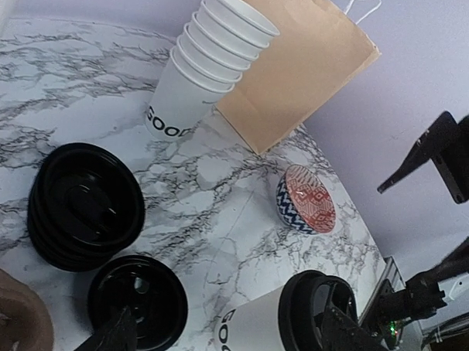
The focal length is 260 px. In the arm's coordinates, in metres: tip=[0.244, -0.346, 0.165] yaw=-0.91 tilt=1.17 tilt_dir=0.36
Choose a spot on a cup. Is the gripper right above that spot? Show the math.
Cup: pixel (183, 99)
Where the gripper would land: (128, 337)
Offset right in the image ≈ -0.008 m (measured parallel to the ground, though from here the point appears right of the landing spot)
Offset up in the image ≈ 0.238 m
Image right, in the arm's axes = (cos(yaw), sin(yaw)) = (cos(-0.91), sin(-0.91)) = (0.614, -0.790)
Image up, in the arm's axes = (-sin(yaw), cos(yaw)) = (0.790, 0.614)
Move = offset right * image right + offset up * image up = -0.008 * (0.614, -0.790) + 0.238 * (0.790, 0.614) = (0.183, 0.152) m
Target = tip + move = (0.244, -0.346) + (0.183, 0.152) = (0.427, -0.194) m
Distance to move = sqrt(0.183^2 + 0.152^2) = 0.238 m
Lined up (within 0.02 m)? 0.238 >= 0.02, so no
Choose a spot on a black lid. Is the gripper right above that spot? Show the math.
Black lid: pixel (139, 283)
Where the gripper would land: (128, 337)
Offset right in the image ≈ 0.003 m
Offset up in the image ≈ 0.051 m
Image right, in the arm's axes = (cos(yaw), sin(yaw)) = (cos(-0.91), sin(-0.91)) = (0.614, -0.790)
Image up, in the arm's axes = (-sin(yaw), cos(yaw)) = (0.790, 0.614)
Move = offset right * image right + offset up * image up = 0.003 * (0.614, -0.790) + 0.051 * (0.790, 0.614) = (0.042, 0.029) m
Target = tip + move = (0.244, -0.346) + (0.042, 0.029) = (0.286, -0.317) m
Distance to move = sqrt(0.042^2 + 0.029^2) = 0.051 m
Lined up (within 0.02 m)? 0.051 >= 0.02, so no
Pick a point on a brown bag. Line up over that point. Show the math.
Brown bag: pixel (320, 51)
Where the gripper would land: (128, 337)
Offset right in the image ≈ 0.131 m
Offset up in the image ≈ 0.340 m
Image right, in the arm's axes = (cos(yaw), sin(yaw)) = (cos(-0.91), sin(-0.91)) = (0.614, -0.790)
Image up, in the arm's axes = (-sin(yaw), cos(yaw)) = (0.790, 0.614)
Move = offset right * image right + offset up * image up = 0.131 * (0.614, -0.790) + 0.340 * (0.790, 0.614) = (0.349, 0.105) m
Target = tip + move = (0.244, -0.346) + (0.349, 0.105) = (0.593, -0.241) m
Distance to move = sqrt(0.349^2 + 0.105^2) = 0.364 m
Lined up to begin with (within 0.02 m)? 0.364 >= 0.02, so no
